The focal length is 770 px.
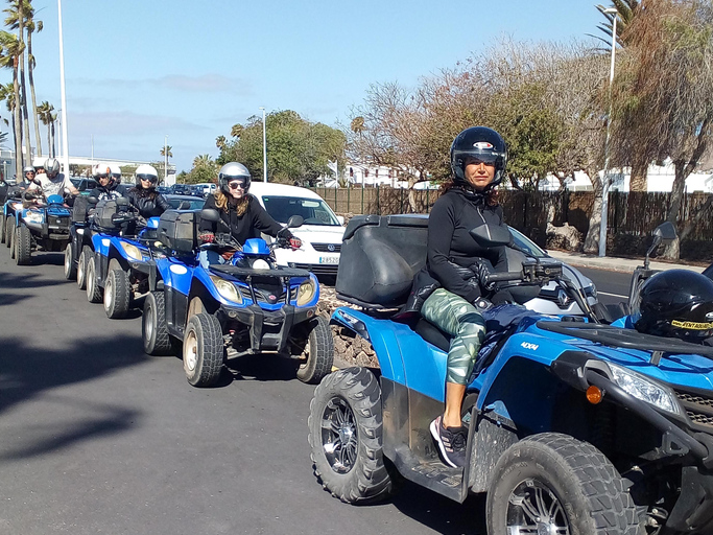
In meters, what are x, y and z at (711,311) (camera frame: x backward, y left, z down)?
(-3.36, -1.56, 0.19)

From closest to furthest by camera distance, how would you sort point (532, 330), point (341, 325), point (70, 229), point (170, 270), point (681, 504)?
1. point (681, 504)
2. point (532, 330)
3. point (341, 325)
4. point (170, 270)
5. point (70, 229)

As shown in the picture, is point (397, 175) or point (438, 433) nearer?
point (438, 433)

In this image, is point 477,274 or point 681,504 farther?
point 477,274

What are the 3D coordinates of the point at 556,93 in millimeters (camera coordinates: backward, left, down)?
(-29260, -7654, -6637)

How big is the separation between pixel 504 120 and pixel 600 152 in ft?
13.6

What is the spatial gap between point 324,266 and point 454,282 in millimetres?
9894

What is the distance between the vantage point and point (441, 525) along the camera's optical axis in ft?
15.2

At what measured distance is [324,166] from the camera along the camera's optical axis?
61.5 meters

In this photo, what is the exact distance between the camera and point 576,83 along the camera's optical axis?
29.1 metres

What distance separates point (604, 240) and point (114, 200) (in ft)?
59.0

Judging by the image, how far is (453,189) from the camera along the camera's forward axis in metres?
4.65

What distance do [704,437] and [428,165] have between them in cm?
3089

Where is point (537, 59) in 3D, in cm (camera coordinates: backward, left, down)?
(-3135, -739, -852)

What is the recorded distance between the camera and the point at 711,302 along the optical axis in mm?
3368

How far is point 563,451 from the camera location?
320cm

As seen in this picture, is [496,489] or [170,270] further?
[170,270]

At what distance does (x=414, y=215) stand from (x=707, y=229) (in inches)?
897

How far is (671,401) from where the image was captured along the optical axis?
3025 millimetres

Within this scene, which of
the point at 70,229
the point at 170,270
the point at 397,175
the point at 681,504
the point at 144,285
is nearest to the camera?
the point at 681,504

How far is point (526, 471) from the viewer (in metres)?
3.34

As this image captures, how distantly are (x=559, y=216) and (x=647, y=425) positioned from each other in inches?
1117

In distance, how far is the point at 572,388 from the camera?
3618mm
